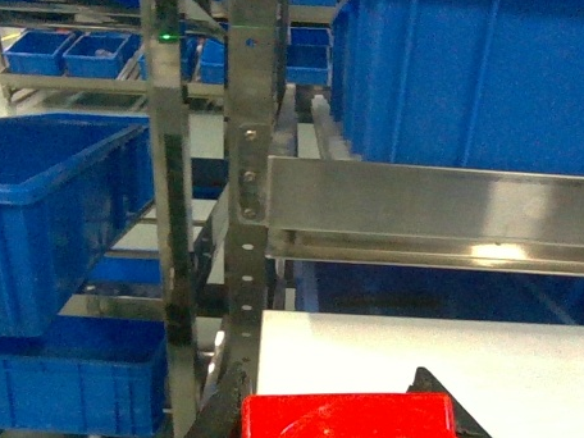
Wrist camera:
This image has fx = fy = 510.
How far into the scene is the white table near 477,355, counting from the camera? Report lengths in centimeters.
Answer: about 49.2 centimeters
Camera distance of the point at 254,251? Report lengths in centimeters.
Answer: about 64.4 centimeters
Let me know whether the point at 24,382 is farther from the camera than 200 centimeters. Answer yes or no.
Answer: no
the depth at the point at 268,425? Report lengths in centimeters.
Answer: about 6.8 centimeters
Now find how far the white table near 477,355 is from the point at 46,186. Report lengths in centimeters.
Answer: about 45.5 centimeters
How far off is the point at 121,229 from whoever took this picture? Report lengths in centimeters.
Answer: about 83.1 centimeters
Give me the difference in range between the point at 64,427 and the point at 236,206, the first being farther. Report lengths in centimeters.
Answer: about 30.3 centimeters
